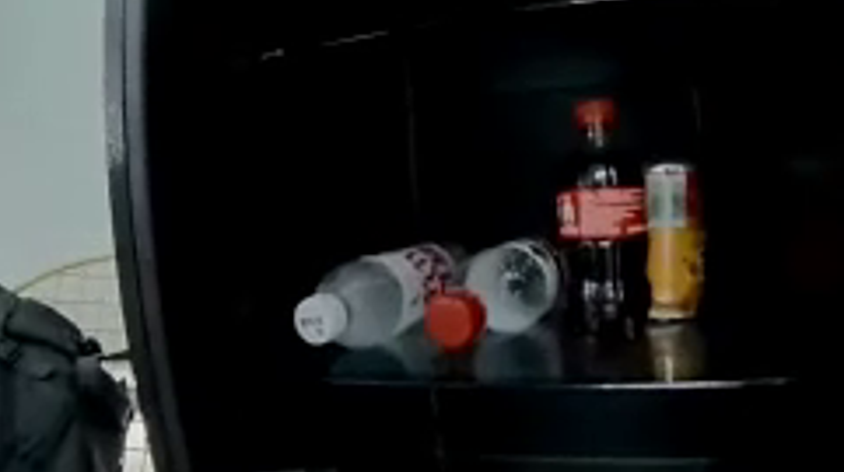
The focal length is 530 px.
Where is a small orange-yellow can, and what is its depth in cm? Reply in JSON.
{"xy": [677, 194], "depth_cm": 38.9}
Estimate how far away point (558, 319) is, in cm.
40.0
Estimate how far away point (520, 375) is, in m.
0.303
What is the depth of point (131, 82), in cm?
24.2
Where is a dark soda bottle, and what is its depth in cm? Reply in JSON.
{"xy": [607, 208], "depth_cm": 34.8}
